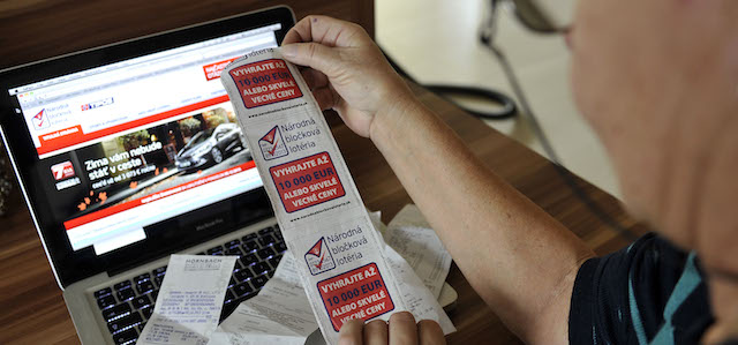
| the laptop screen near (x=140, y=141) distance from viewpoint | 83.7cm |
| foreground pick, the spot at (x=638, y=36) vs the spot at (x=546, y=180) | the spot at (x=638, y=36) |
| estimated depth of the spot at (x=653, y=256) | 68.6cm |
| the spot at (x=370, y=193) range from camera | 97.9cm |
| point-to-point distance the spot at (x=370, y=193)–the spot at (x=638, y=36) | 52.4cm |
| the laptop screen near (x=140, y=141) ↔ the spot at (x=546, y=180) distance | 48.0cm |
